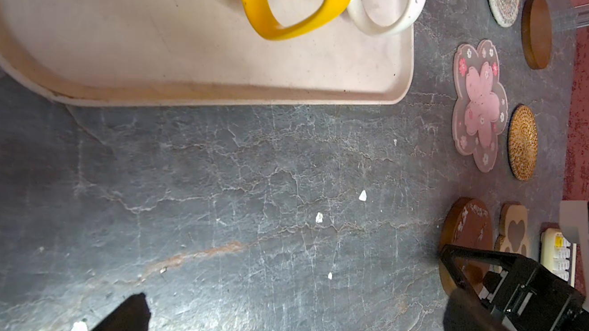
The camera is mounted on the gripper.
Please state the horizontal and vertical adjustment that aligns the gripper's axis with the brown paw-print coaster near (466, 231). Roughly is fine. 19 centimetres to the right / 15 centimetres down.
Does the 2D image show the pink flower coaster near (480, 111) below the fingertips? No.
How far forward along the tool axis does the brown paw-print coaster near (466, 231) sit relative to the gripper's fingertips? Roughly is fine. 19 centimetres.
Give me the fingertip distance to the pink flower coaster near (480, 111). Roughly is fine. 37 centimetres.
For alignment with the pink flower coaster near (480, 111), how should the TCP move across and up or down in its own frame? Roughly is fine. 23 centimetres to the right / 5 centimetres down.
